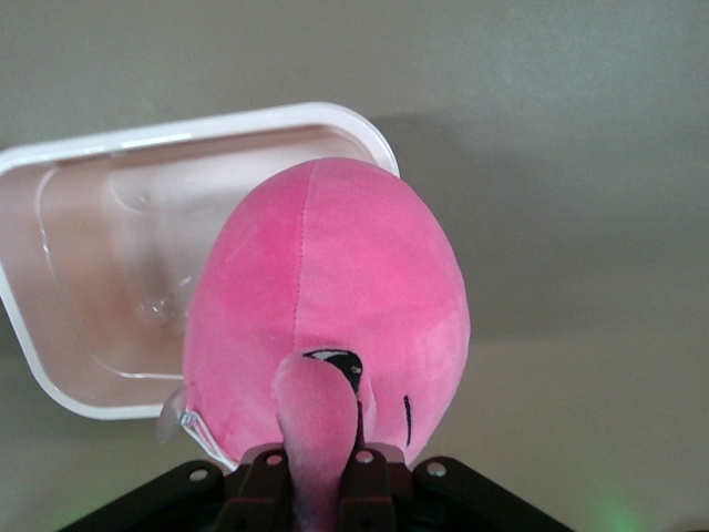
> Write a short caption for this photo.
Gripper holding a pink plush toy by a plastic tub
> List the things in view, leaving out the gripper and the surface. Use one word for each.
Plushie, container
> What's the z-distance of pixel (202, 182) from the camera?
Pixel (202, 182) sits about 0.448 metres away.
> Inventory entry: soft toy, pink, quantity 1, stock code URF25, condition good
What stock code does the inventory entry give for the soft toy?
The stock code for the soft toy is URF25.
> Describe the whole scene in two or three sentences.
A black gripper is holding a round pink plush toy by a part that sticks out from it. Behind the toy is a clear plastic tub with a white rim, which looks empty. Both are seen against a plain greyish surface.
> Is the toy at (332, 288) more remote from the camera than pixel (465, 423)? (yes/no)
No
